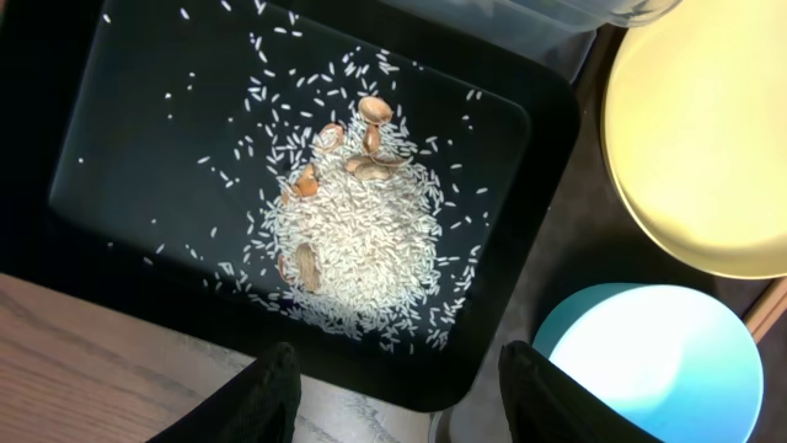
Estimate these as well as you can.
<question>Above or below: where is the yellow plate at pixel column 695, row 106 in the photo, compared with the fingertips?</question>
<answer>above</answer>
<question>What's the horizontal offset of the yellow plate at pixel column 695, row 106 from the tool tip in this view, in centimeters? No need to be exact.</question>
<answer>right: 18cm</answer>
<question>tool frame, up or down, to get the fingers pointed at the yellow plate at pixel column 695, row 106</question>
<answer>up</answer>
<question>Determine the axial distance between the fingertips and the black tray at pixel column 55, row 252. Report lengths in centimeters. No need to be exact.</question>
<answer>about 12cm</answer>
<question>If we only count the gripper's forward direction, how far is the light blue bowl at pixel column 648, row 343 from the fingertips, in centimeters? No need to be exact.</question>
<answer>about 12cm</answer>
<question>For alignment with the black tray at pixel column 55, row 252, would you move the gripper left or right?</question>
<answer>left</answer>
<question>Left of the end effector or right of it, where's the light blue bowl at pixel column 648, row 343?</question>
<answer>right</answer>
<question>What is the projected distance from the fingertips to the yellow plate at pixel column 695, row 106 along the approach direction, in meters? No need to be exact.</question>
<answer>about 0.17m</answer>
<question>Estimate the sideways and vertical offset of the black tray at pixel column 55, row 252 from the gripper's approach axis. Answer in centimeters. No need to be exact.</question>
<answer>left: 19cm; down: 4cm</answer>
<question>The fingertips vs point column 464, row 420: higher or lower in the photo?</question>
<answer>higher</answer>
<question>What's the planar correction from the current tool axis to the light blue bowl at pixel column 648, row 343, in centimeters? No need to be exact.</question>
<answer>right: 16cm; down: 11cm</answer>
